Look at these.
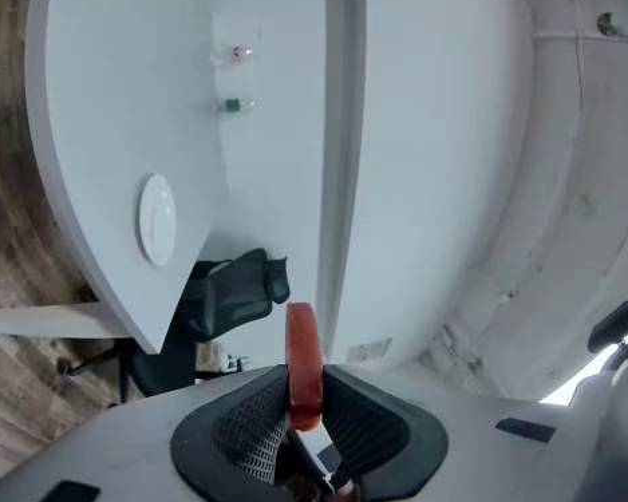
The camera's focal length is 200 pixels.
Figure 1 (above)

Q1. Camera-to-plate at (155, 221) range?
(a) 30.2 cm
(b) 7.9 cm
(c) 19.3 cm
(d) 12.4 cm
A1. (a) 30.2 cm

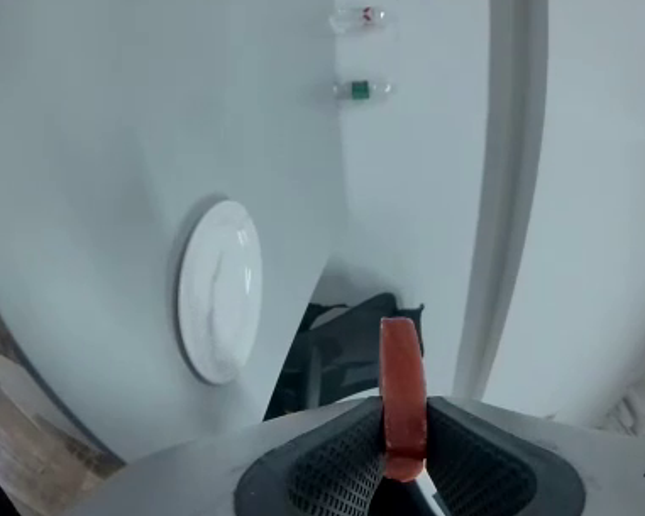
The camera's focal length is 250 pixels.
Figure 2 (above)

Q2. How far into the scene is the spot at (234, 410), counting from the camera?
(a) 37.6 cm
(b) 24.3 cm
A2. (b) 24.3 cm

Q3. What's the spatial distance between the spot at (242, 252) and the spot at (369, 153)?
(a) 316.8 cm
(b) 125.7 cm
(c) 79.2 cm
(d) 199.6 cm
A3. (c) 79.2 cm

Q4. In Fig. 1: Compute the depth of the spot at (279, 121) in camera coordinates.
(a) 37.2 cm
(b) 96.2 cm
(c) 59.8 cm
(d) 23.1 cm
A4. (b) 96.2 cm

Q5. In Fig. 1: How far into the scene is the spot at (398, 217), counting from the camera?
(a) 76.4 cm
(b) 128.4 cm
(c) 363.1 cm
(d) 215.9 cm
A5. (b) 128.4 cm

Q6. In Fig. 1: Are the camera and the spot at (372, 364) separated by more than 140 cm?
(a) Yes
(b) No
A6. (a) Yes

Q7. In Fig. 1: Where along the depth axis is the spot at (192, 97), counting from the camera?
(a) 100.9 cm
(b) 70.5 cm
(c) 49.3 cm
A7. (c) 49.3 cm

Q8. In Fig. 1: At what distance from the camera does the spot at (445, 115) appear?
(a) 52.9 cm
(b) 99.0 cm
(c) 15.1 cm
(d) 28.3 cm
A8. (b) 99.0 cm

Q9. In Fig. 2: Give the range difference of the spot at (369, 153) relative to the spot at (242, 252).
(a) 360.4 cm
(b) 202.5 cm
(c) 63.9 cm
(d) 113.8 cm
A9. (c) 63.9 cm

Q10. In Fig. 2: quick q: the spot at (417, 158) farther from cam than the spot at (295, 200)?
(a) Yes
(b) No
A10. (a) Yes

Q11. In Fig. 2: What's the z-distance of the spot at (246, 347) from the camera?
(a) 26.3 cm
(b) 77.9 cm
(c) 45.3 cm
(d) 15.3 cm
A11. (a) 26.3 cm

